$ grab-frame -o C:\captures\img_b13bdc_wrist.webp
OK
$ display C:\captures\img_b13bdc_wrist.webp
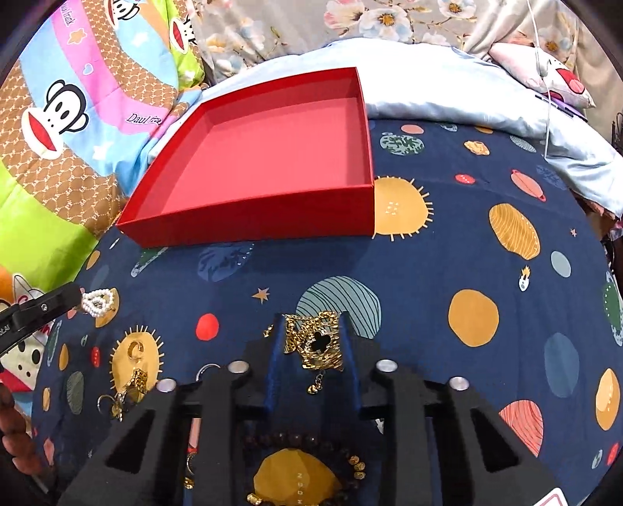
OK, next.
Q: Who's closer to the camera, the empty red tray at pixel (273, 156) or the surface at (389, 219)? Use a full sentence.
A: From the camera's viewpoint, the closer of the empty red tray at pixel (273, 156) and the surface at (389, 219) is the surface at (389, 219).
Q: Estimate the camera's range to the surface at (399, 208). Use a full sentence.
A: The surface at (399, 208) lies at roughly 0.173 meters from the camera.
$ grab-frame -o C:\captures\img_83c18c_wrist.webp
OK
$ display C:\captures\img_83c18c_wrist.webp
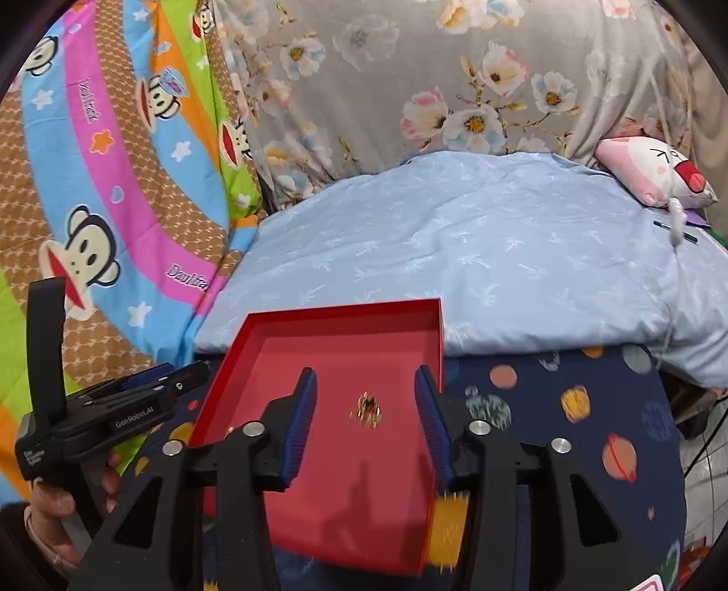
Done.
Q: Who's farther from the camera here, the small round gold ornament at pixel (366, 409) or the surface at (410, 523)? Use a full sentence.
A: Depth comparison of the small round gold ornament at pixel (366, 409) and the surface at (410, 523): the farther is the small round gold ornament at pixel (366, 409).
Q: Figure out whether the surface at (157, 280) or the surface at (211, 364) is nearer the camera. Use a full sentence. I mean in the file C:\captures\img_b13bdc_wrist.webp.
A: Out of the surface at (211, 364) and the surface at (157, 280), closest to the camera is the surface at (211, 364).
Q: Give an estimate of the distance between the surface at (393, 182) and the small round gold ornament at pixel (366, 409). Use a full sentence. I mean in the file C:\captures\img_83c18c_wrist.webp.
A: The vector from the surface at (393, 182) to the small round gold ornament at pixel (366, 409) has a length of 0.784 meters.
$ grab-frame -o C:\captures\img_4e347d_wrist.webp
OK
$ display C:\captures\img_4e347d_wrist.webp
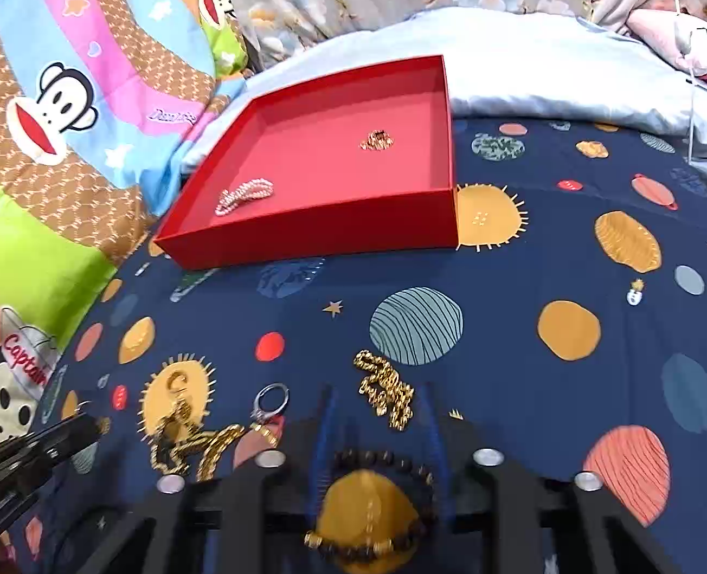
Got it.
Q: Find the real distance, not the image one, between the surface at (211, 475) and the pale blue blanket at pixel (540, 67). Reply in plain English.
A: Straight-line distance, the surface at (211, 475) to the pale blue blanket at pixel (540, 67): 0.598 meters.
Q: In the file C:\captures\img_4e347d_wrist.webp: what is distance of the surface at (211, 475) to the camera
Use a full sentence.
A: Along the camera's viewing axis, the surface at (211, 475) is 0.146 meters out.
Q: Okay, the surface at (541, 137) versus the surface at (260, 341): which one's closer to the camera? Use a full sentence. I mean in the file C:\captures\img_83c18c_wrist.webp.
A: Depth-wise, of the surface at (541, 137) and the surface at (260, 341), the nearer is the surface at (260, 341).
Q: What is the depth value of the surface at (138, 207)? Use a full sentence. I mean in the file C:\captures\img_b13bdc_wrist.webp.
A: Judging by eye, the surface at (138, 207) is 0.208 meters from the camera.
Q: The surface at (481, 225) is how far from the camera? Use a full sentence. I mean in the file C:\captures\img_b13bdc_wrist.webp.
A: The picture puts the surface at (481, 225) at a depth of 0.148 meters.
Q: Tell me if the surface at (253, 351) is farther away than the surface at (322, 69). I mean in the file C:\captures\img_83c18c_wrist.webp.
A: no
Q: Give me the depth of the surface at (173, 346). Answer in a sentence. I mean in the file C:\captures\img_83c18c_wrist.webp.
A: The distance from the camera to the surface at (173, 346) comes out to 0.396 meters.
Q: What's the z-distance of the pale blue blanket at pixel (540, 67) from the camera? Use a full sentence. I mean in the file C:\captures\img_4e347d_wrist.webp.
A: Looking through the camera, the pale blue blanket at pixel (540, 67) is about 0.366 meters away.
